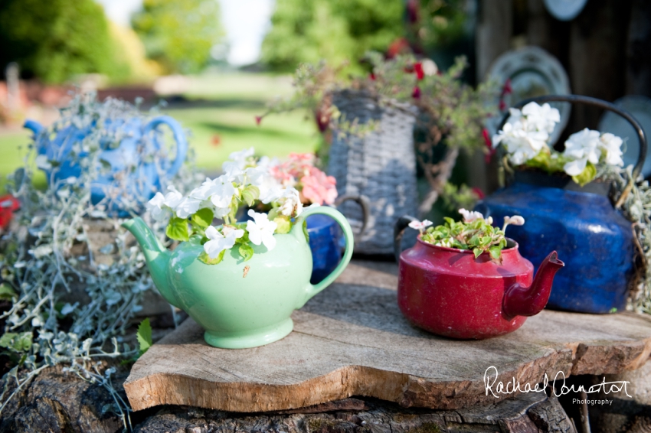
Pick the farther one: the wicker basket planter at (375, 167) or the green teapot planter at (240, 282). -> The wicker basket planter is more distant.
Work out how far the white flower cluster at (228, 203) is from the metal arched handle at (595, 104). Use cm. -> Just about 46.3 cm.
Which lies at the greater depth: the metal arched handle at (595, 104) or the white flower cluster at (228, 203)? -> The metal arched handle, I'd say.
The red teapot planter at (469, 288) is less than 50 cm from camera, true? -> No
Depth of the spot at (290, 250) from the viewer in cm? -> The camera is 77.5 cm from the spot at (290, 250).
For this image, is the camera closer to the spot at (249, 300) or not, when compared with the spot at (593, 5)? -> Yes
